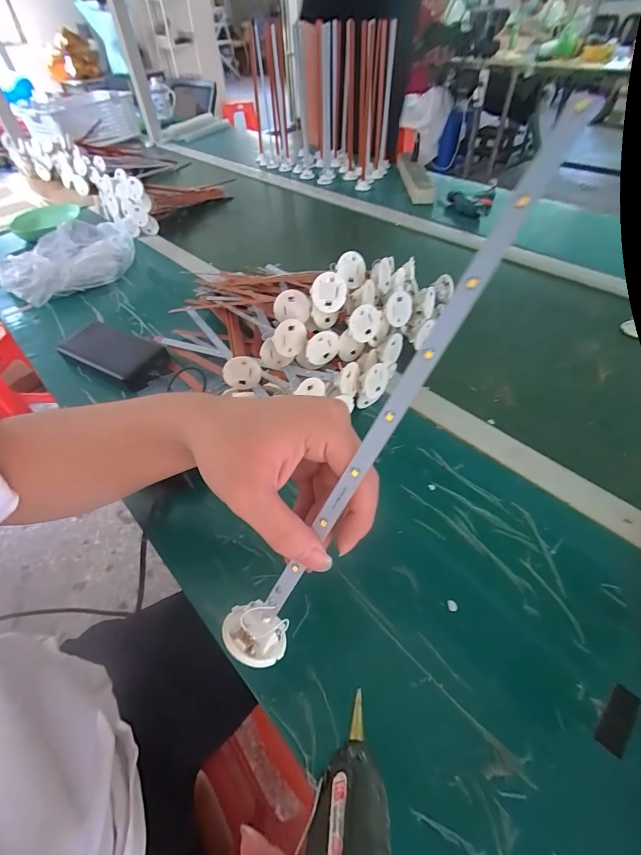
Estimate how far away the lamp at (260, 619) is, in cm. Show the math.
Opposite edges: (570, 103), (245, 664)
Physical size ≈ 30.8 cm
Apparent size = √((570 - 245)² + (664 - 103)²) = 648 px
Focal length ≈ 370 px
Depth = focal length × physical size / apparent size = 370 × 30.8 / 648 = 17.6 cm
